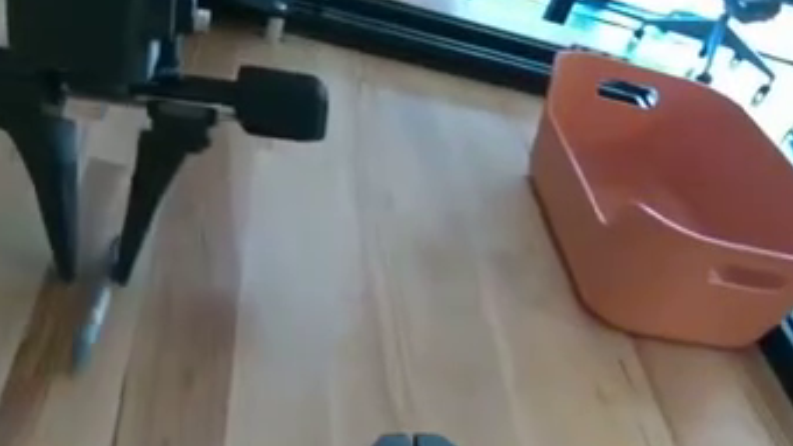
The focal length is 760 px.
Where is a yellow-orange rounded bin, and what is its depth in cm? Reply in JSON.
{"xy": [714, 272], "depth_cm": 38.7}
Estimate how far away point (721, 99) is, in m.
0.519
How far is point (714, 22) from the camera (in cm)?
338.8
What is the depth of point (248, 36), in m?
0.559
